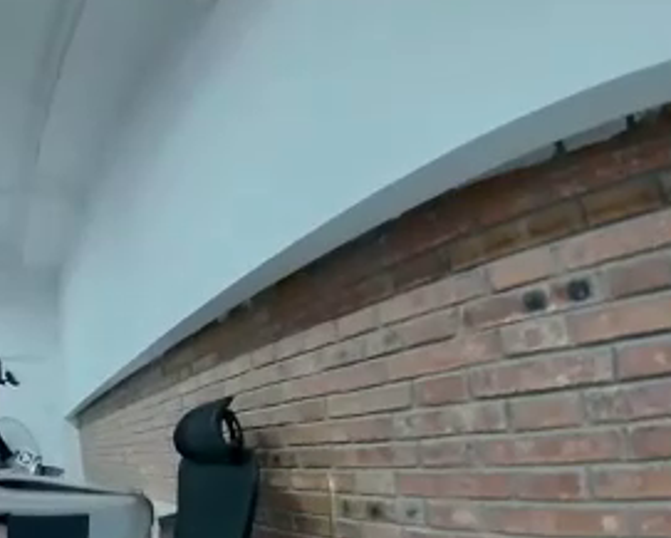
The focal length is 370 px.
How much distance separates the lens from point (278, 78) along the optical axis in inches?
37.86

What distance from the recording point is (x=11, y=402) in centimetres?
284.2

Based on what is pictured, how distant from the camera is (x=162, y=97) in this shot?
1.669 m

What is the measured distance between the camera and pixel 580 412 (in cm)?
46.6

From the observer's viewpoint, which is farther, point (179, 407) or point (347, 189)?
point (179, 407)

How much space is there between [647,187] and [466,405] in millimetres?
453

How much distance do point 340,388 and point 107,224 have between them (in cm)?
187.4

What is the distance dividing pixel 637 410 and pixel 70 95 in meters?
2.899

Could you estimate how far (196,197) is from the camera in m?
1.181

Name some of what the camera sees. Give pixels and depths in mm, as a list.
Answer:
- handle [335,519]: 724 mm

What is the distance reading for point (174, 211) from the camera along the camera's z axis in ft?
4.266

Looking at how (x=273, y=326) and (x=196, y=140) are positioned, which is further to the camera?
(x=196, y=140)

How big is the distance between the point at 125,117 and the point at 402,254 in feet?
7.012

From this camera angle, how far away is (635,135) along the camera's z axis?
50.8cm

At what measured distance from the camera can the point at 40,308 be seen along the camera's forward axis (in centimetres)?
343.5

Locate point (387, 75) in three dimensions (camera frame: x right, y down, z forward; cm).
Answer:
(9.0, -35.4, 69.3)

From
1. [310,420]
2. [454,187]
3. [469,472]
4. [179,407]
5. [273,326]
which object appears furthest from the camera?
[179,407]

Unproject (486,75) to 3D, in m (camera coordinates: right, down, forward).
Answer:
(0.216, -0.299, 0.550)
